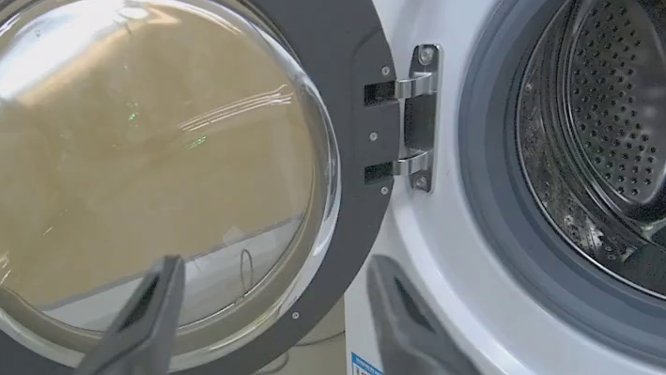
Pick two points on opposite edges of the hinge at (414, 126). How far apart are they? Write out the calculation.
Real size ≈ 13.8 cm
Edge pixels: (411, 187), (419, 45)
Apparent size = √((419 − 411)² + (187 − 45)²) = 142 px
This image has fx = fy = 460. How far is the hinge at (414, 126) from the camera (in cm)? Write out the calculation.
Depth = focal length × real size ÷ apparent size = 460 × 13.8 ÷ 142 = 44.7 cm
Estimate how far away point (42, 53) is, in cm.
30.4
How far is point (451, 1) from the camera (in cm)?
39.2
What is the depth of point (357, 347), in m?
0.651
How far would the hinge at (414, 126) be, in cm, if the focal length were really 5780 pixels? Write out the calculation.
Depth = focal length × real size ÷ apparent size = 5780 × 13.8 ÷ 142 = 561.7 cm
